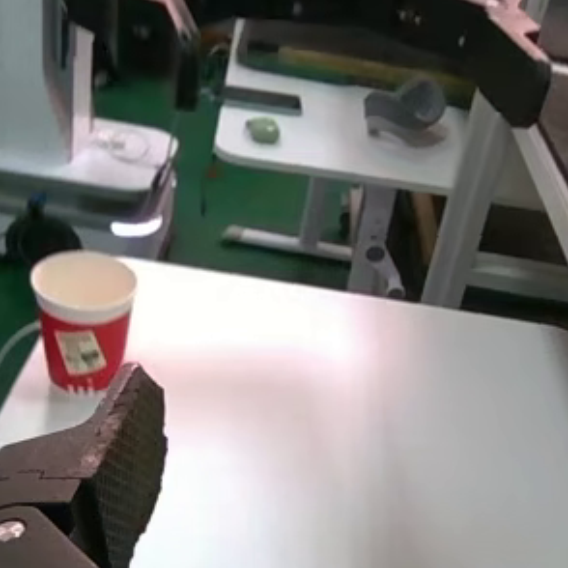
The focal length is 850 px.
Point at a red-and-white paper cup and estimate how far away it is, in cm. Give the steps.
Location: (82, 315)
Edges: (83, 250), (83, 391)
Size in the image = 391 - 250 = 141 px
Actual size ≈ 12.7 cm
Distance from the camera = focal length · actual size / size in the image = 850 · 12.7 / 141 = 76.6 cm
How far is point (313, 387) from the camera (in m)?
0.838
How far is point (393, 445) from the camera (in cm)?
78.4
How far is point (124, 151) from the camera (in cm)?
245.7
